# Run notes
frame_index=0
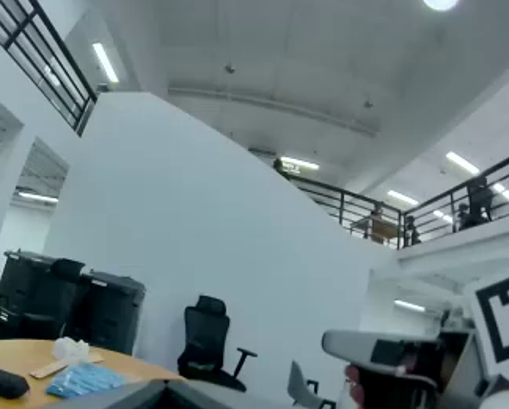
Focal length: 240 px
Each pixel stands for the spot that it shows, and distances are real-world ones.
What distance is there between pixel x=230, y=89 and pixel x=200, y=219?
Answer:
roughly 4.49 m
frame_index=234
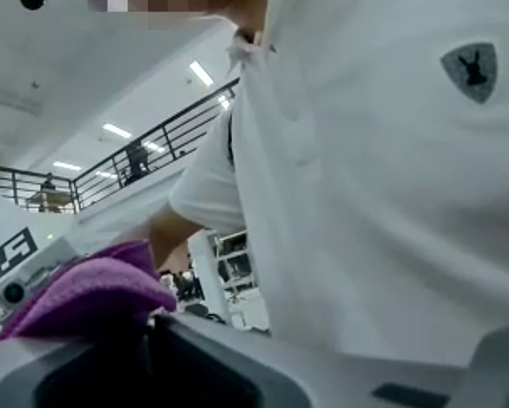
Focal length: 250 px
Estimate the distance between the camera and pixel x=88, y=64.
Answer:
roughly 3.86 m
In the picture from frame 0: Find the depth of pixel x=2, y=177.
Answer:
roughly 1.46 m
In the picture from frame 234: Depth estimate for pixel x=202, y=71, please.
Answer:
roughly 5.00 m
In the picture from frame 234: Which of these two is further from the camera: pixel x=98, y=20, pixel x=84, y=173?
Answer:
pixel x=84, y=173
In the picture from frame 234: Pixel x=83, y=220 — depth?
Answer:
roughly 4.22 m
